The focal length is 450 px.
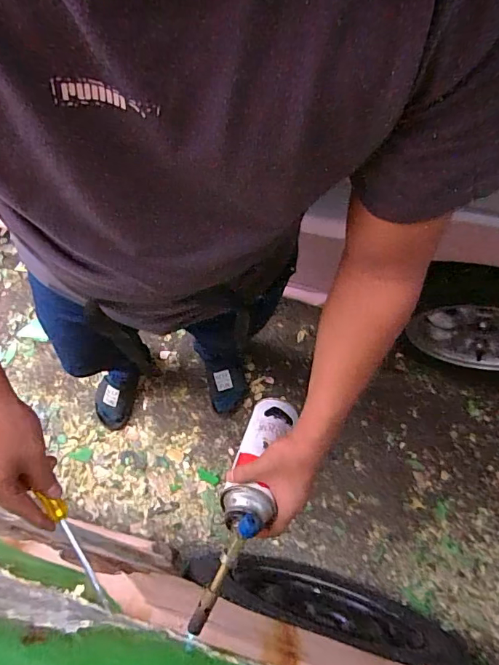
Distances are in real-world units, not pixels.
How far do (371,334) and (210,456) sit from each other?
903 mm

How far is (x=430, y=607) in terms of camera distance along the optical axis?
1110 millimetres

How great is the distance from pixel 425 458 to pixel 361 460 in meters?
0.17

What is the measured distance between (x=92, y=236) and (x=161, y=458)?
3.383ft

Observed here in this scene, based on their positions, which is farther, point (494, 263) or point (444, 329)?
point (444, 329)

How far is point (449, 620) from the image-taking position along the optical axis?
3.611 ft

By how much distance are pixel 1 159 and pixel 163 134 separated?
98 millimetres

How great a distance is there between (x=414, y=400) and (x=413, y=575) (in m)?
0.44

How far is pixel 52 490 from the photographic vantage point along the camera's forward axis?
44.0 centimetres

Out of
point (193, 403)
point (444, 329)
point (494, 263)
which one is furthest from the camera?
point (193, 403)

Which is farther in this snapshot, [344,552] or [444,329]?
[344,552]

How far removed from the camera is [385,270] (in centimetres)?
40.9

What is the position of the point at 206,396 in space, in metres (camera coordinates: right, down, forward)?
(-0.124, 0.184, 1.300)

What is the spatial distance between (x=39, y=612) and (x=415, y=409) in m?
1.05

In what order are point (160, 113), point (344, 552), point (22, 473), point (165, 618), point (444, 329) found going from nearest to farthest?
point (160, 113) → point (22, 473) → point (165, 618) → point (444, 329) → point (344, 552)

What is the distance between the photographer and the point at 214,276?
15.82 inches

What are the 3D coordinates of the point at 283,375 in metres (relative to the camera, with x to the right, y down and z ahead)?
(0.098, 0.123, 1.316)

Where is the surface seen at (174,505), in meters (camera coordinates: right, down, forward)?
(-0.200, 0.463, 1.218)

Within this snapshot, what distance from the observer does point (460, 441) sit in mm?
1231

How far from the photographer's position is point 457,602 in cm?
112.2

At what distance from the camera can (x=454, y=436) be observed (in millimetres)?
1230

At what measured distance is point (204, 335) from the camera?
4.087 feet

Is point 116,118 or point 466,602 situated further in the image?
point 466,602
